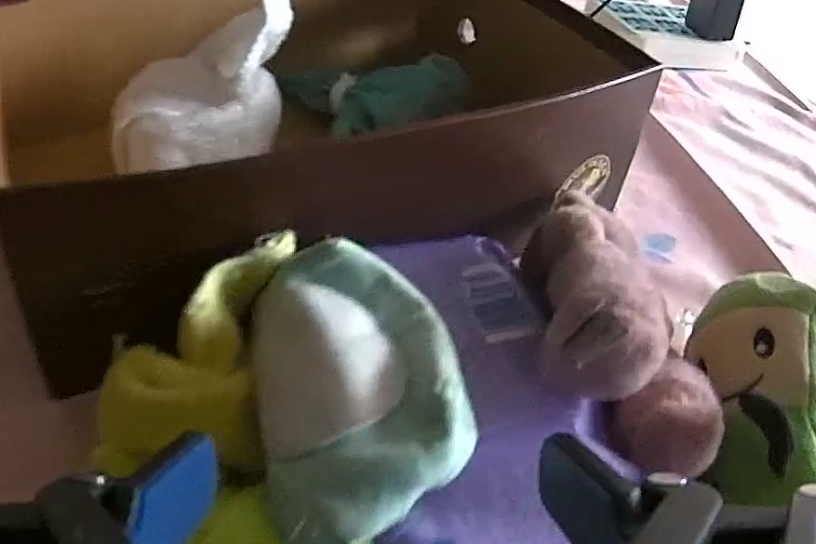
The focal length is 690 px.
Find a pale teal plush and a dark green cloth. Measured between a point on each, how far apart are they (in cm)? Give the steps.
Pale teal plush: at (354, 374), depth ≈ 19.4 cm
Dark green cloth: at (384, 89), depth ≈ 40.0 cm
Gap across the image ≈ 13.8 cm
Depth gap = 40.0 − 19.4 = 20.6 cm
Straight-line distance = √(gap across the image² + depth gap²) = √(13.8² + 20.6²) = 24.8 cm
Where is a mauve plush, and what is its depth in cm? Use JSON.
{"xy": [616, 328], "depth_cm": 20.6}
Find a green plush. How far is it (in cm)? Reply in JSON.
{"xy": [775, 374], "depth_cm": 24.1}
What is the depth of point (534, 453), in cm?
20.8
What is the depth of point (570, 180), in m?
0.337
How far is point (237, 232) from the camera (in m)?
0.242
